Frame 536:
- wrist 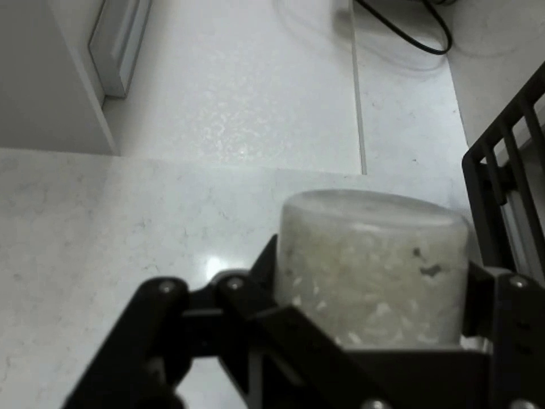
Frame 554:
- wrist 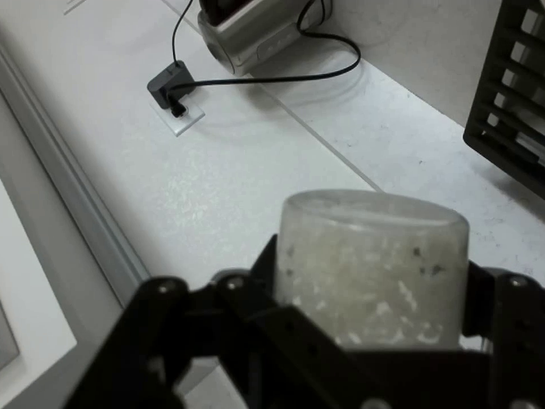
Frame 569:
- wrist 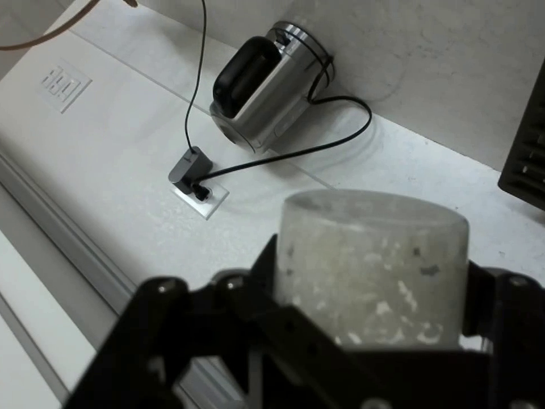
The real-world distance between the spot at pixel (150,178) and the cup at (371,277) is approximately 789 millimetres.
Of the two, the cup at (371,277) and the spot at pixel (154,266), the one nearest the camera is the cup at (371,277).
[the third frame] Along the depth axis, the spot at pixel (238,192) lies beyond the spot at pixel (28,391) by 401 millimetres.
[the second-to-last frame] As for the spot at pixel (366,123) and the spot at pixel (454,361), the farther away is the spot at pixel (366,123).
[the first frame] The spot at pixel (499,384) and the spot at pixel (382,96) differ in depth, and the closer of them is the spot at pixel (499,384).
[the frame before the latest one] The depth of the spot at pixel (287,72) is 739 millimetres.
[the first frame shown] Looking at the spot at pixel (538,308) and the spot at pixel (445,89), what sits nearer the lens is the spot at pixel (538,308).
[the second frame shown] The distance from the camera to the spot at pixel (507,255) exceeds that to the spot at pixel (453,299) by 401 millimetres.
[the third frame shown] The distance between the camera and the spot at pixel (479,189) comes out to 626 millimetres.
